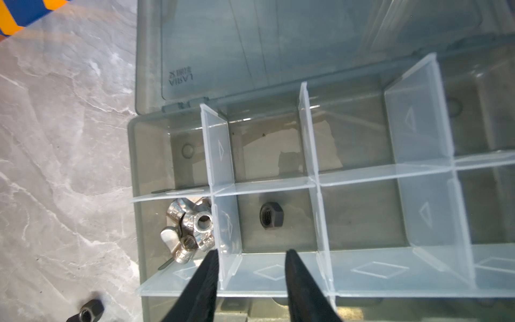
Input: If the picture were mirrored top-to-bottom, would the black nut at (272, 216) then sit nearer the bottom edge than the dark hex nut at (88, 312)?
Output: yes
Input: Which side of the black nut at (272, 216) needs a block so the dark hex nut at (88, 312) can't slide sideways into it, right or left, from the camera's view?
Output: left
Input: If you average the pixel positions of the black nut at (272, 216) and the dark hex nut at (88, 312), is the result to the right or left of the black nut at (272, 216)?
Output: left
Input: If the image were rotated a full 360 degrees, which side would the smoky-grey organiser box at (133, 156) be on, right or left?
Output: left
